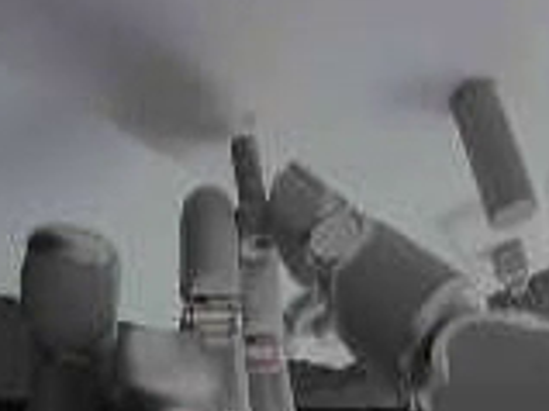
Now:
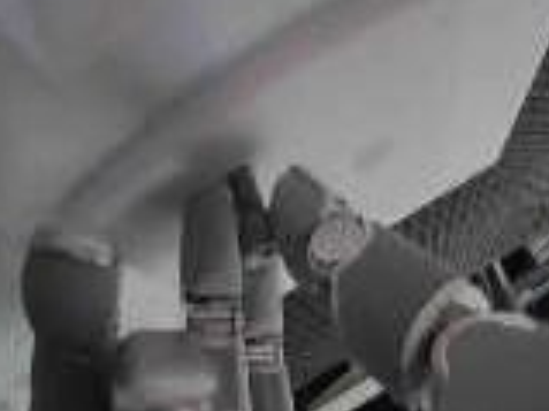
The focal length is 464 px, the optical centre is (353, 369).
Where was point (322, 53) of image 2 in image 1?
out of view
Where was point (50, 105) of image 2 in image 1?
out of view
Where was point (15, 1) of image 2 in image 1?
out of view
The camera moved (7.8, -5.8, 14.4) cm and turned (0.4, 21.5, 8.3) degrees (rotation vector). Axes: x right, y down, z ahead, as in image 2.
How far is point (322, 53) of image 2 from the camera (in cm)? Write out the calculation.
Same point in image 1: out of view, so can't triangulate
Depth by eye ~ 9.5 cm
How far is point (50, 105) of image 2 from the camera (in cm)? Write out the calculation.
Same point in image 1: out of view, so can't triangulate
Depth by eye ~ 7.1 cm
